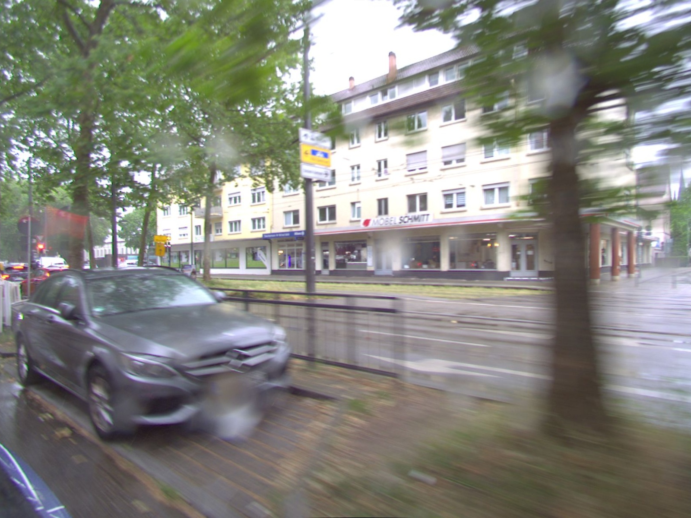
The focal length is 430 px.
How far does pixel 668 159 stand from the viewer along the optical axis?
3108 mm

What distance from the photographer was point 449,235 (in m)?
27.3

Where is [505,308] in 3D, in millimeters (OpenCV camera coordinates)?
(4884, 1468, 12922)

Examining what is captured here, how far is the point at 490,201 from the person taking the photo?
25797 mm

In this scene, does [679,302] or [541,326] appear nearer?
[541,326]

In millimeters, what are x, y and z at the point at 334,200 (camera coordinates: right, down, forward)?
(-853, -4518, 34394)

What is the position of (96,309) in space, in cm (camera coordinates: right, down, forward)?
(-251, 50, 447)

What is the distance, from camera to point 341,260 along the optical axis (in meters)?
37.5

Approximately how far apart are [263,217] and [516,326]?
33.8m

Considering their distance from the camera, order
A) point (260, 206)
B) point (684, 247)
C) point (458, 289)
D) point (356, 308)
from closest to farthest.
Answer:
point (356, 308)
point (458, 289)
point (260, 206)
point (684, 247)

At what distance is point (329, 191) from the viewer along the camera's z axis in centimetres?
3471

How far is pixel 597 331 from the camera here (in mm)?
8407

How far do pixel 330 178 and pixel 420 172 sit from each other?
515 inches

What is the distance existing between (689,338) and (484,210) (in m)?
18.8

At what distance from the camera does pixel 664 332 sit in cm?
799

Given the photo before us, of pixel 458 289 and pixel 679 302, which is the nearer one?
pixel 679 302

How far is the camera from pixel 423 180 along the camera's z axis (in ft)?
93.9

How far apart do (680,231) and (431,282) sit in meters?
59.0

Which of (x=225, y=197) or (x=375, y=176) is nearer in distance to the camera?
(x=375, y=176)

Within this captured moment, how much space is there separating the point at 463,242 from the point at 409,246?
513cm

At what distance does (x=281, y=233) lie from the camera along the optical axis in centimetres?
3895

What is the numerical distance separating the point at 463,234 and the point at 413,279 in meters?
4.72

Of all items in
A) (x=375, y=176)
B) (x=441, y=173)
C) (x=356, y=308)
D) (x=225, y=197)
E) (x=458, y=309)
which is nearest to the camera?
(x=458, y=309)
